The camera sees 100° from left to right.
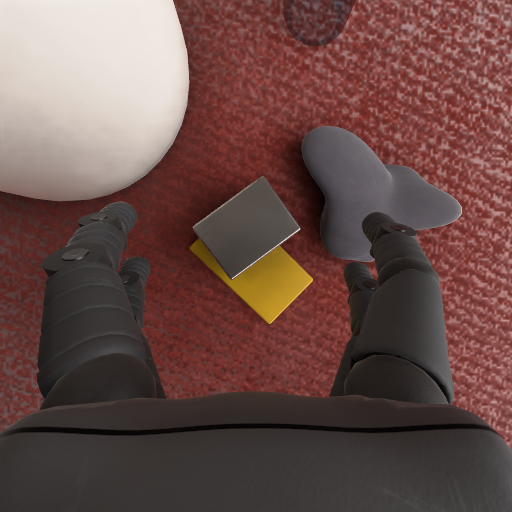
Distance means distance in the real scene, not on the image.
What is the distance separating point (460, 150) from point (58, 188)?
0.31 meters

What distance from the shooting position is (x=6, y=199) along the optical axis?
17.2 centimetres

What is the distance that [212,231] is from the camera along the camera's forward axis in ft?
0.46

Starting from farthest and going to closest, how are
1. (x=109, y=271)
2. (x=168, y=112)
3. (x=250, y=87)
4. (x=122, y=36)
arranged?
(x=250, y=87), (x=168, y=112), (x=122, y=36), (x=109, y=271)

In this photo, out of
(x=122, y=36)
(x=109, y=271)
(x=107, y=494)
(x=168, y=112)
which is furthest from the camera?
(x=168, y=112)

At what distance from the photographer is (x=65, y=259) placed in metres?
0.07

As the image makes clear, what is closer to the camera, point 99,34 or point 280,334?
point 99,34

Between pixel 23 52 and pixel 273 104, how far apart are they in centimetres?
15.2

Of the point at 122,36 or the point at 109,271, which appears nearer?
the point at 109,271

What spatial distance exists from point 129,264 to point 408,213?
0.665ft

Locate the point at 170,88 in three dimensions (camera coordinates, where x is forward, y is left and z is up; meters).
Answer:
(0.140, 0.056, 0.110)

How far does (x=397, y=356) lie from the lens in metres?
0.05

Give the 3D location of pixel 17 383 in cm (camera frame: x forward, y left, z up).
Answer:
(18.0, 20.2, -10.8)

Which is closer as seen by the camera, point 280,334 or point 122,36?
point 122,36

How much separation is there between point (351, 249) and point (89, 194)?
0.20 m

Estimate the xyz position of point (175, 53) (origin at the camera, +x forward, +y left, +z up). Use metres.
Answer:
(0.137, 0.052, 0.130)

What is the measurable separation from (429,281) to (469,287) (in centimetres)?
18.7

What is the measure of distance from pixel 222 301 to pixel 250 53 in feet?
0.68

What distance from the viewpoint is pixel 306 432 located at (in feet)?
0.09

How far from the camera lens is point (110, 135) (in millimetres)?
119

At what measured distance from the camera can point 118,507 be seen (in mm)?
22

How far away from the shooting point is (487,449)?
2.8 cm

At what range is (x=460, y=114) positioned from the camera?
0.18 metres
